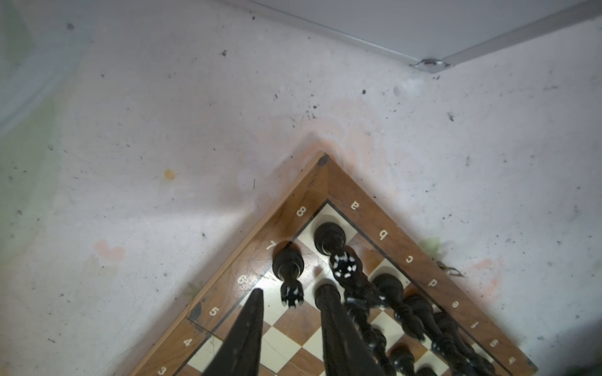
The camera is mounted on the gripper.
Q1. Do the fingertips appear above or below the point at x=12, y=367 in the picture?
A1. above

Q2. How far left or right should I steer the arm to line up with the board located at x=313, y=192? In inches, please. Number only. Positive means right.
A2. 0.5

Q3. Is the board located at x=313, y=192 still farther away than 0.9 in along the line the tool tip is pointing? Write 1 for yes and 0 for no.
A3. 1

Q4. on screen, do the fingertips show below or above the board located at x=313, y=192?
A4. below

